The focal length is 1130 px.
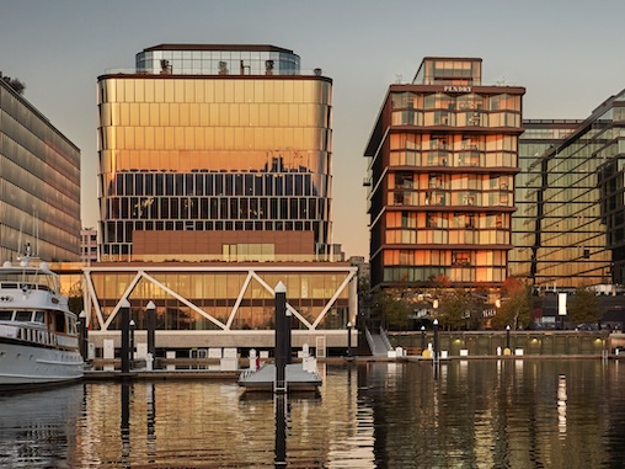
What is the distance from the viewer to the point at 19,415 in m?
43.7

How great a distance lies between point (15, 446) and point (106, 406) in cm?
1729

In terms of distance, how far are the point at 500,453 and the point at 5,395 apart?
36.1 meters

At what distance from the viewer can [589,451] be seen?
28.8 metres

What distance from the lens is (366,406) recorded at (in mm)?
47651

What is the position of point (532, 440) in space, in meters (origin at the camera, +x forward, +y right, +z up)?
(32.10, 6.36, -5.97)

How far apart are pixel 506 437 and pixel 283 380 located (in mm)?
21614

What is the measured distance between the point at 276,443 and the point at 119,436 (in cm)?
557

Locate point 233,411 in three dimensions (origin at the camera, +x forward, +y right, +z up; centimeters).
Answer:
(4440, -306, -692)

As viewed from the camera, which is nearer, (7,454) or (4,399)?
(7,454)

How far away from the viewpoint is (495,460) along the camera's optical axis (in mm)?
26787

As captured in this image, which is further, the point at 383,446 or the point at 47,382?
the point at 47,382

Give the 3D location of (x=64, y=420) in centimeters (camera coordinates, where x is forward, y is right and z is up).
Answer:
(4105, -868, -661)

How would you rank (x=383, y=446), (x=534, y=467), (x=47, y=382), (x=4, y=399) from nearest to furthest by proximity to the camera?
(x=534, y=467)
(x=383, y=446)
(x=4, y=399)
(x=47, y=382)

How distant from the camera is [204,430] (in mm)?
35958

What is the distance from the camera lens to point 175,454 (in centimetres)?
2871

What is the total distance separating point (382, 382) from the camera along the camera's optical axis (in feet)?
237

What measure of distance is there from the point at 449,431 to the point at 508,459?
27.4ft

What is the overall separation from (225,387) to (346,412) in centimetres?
2250

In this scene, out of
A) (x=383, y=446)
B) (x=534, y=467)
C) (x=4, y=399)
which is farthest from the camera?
(x=4, y=399)

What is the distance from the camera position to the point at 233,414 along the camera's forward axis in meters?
43.0

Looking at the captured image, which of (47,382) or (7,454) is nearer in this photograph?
(7,454)

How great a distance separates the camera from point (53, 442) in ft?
107
